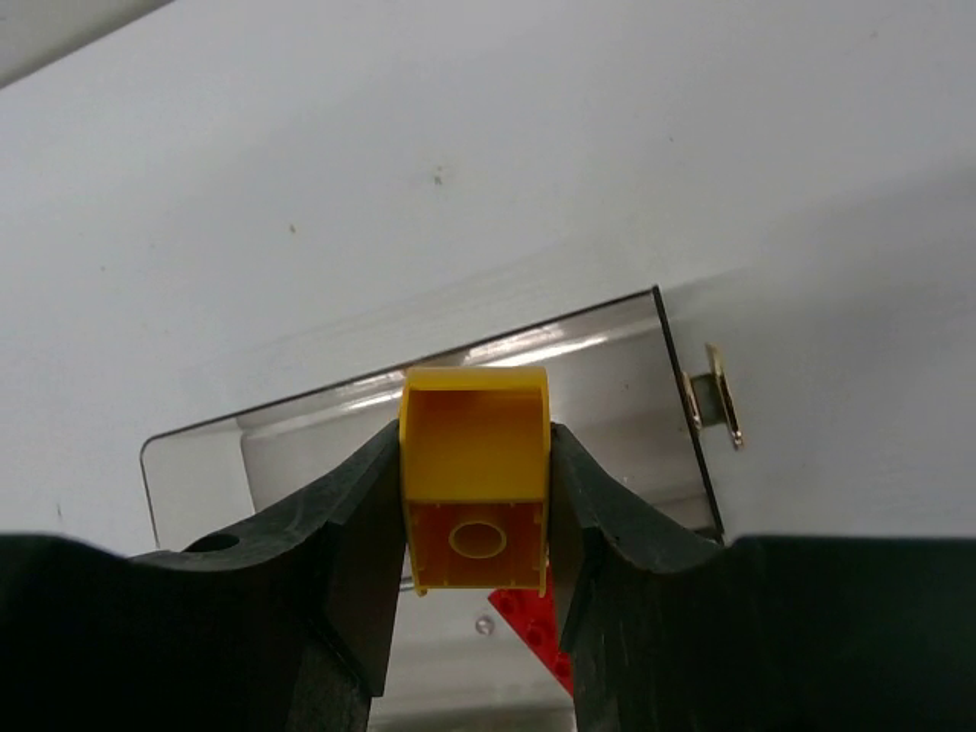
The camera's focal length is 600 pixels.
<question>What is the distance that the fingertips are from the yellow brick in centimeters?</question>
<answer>1.8 centimeters</answer>
